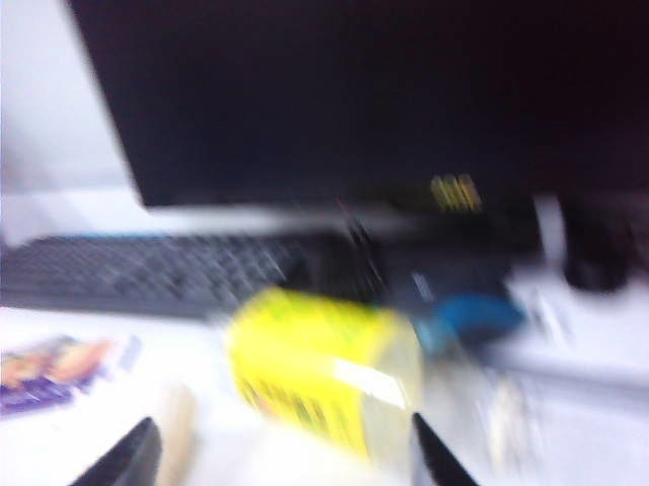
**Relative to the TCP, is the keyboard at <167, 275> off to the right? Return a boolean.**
False

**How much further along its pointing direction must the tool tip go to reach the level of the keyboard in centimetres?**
26.6 cm.

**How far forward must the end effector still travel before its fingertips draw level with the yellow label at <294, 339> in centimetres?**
10.7 cm.

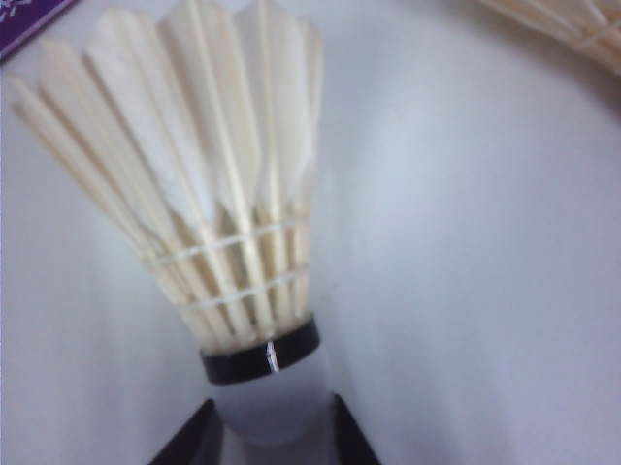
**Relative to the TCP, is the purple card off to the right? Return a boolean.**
False

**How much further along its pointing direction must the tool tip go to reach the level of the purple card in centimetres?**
8.3 cm.

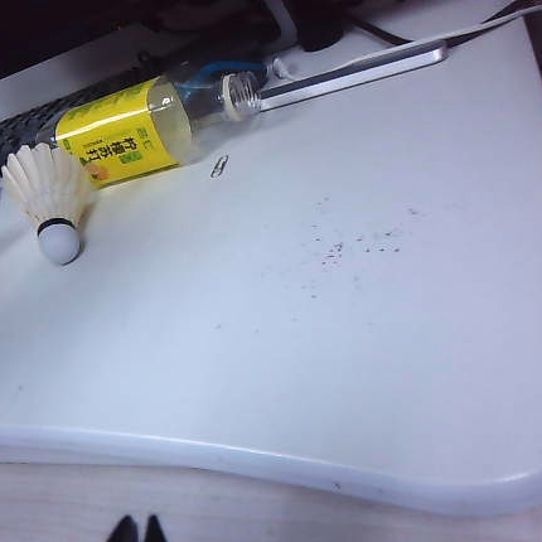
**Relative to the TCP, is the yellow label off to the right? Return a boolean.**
False

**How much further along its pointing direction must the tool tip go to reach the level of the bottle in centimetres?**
35.4 cm.

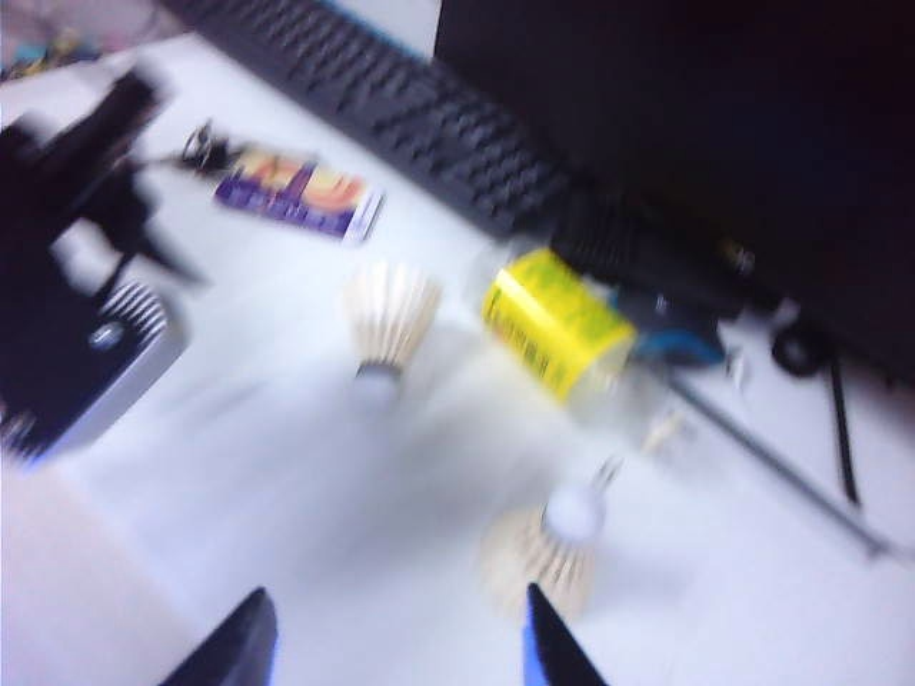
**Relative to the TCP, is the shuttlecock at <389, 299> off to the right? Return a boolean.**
False

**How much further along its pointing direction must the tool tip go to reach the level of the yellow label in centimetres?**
28.5 cm.

